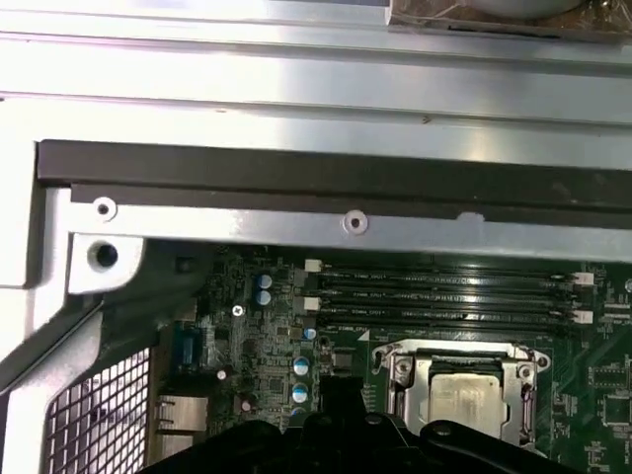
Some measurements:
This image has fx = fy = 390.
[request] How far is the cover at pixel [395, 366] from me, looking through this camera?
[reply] Approximately 21.9 centimetres.
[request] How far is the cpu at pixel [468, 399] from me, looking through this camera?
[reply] Approximately 21.5 centimetres.
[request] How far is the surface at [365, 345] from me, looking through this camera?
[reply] Approximately 22.4 centimetres.
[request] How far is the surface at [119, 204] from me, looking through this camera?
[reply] Approximately 7.8 centimetres.
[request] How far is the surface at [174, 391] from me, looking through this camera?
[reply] Approximately 19.7 centimetres.
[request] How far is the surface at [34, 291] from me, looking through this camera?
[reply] Approximately 7.9 centimetres.
